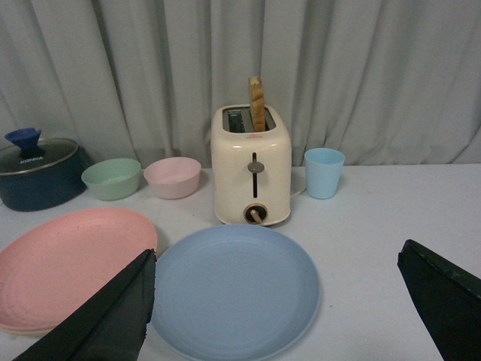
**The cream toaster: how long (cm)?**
19.0 centimeters

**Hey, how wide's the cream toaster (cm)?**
12.6 centimeters

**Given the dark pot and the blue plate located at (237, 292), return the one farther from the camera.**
the dark pot

